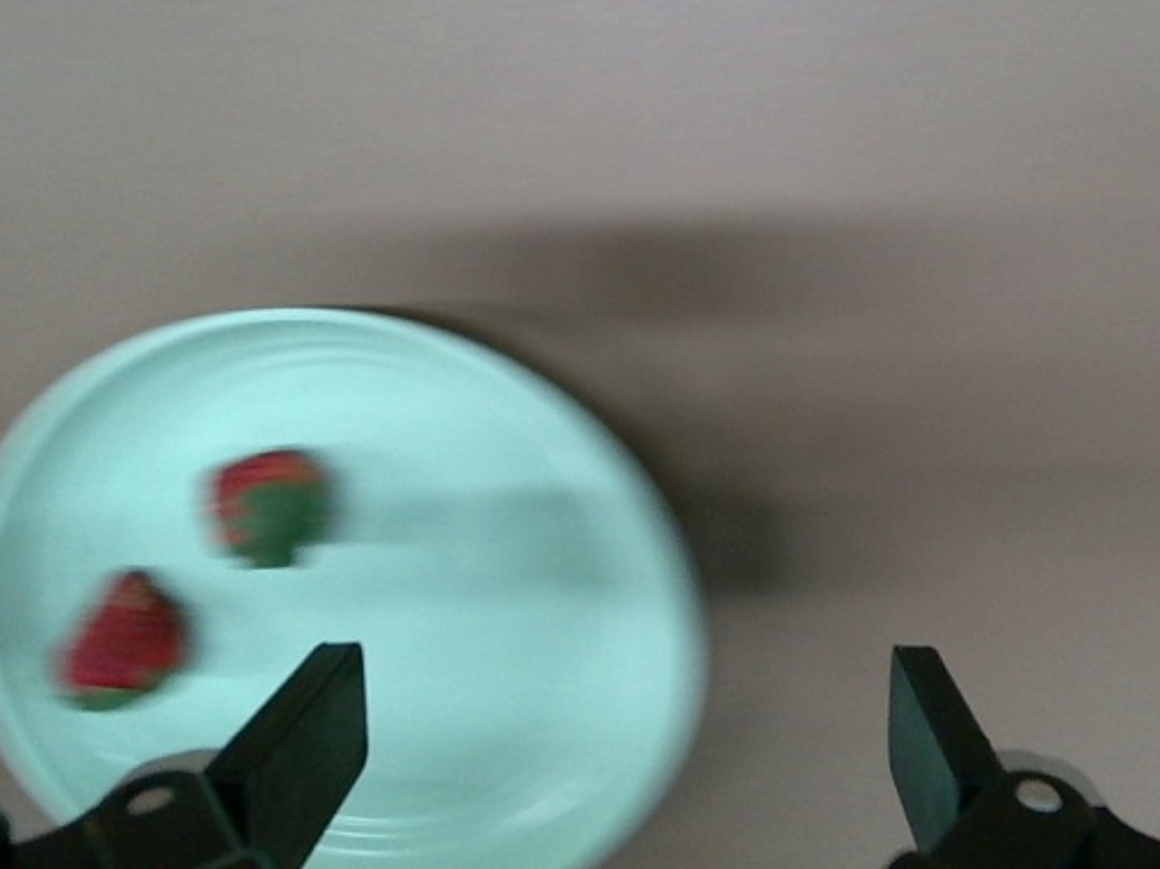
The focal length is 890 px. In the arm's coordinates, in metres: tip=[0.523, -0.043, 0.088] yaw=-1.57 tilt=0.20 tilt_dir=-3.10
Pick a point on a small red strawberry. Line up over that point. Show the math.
Small red strawberry: pixel (126, 646)
Spot straight below the gripper: (647, 448)
Offset right in the image ≈ -0.149 m
Offset up in the image ≈ -0.047 m
Image right, in the arm's axes = (cos(yaw), sin(yaw)) = (cos(-1.57), sin(-1.57)) = (0.001, -1.000)
Image up, in the arm's axes = (-sin(yaw), cos(yaw)) = (1.000, 0.001)
Move = offset right · image right + offset up · image up = -0.149 · (0.001, -1.000) + (-0.047) · (1.000, 0.001) = (-0.047, 0.149) m
Goal = tip + move = (0.523, -0.043) + (-0.047, 0.149) = (0.476, 0.106) m
Length of the move = √((-0.047)² + 0.149²) = 0.156 m
Lined up before moving (within 0.02 m)? 0.156 ≥ 0.02, so no
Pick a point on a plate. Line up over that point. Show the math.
Plate: pixel (504, 565)
Spot straight below the gripper: (647, 448)
Offset right in the image ≈ -0.044 m
Offset up in the image ≈ -0.035 m
Image right, in the arm's axes = (cos(yaw), sin(yaw)) = (cos(-1.57), sin(-1.57)) = (0.001, -1.000)
Image up, in the arm's axes = (-sin(yaw), cos(yaw)) = (1.000, 0.001)
Move = offset right · image right + offset up · image up = -0.044 · (0.001, -1.000) + (-0.035) · (1.000, 0.001) = (-0.035, 0.044) m
Goal = tip + move = (0.523, -0.043) + (-0.035, 0.044) = (0.488, 0.001) m
Length of the move = √((-0.035)² + 0.044²) = 0.056 m
Lined up before moving (within 0.02 m)? 0.056 ≥ 0.02, so no
